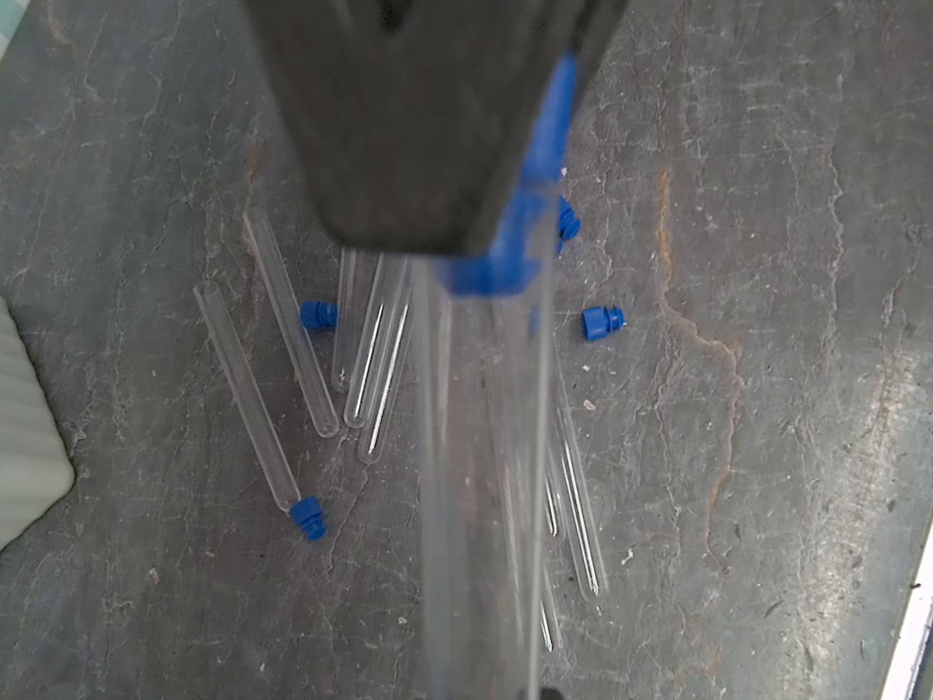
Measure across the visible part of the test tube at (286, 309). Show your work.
True size ≈ 16.0 cm
Edge pixels: (250, 206), (331, 436)
Apparent size = √((331 − 250)² + (436 − 206)²) = 244 px
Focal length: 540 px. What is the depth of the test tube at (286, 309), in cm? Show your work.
Distance = focal length × true size ÷ apparent size = 540 × 16.0 ÷ 244 = 35.4 cm
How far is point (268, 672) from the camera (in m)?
0.30
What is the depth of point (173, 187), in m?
0.38
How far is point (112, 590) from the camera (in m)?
0.33
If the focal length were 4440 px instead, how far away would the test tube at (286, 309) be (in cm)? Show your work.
Distance = focal length × true size ÷ apparent size = 4440 × 16.0 ÷ 244 = 291.1 cm
